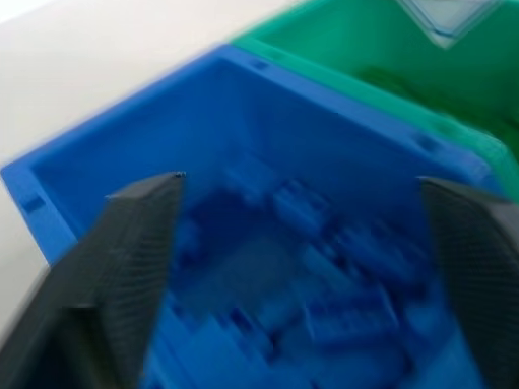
which way must the small blue block @ (360, 318) travel sideways to end up centred in the photo?

left

How should the blue bin @ (308, 187) be displaced, using the camera's left/right, up/down and forward/back directions, so that it sits where the small blue block @ (360, 318) is?

right: 1.7 centimetres, down: 5.1 centimetres and back: 5.7 centimetres

Is the small blue block @ (360, 318) narrow enough for gripper fingers that max out at 4 centimetres? Yes or no?

yes

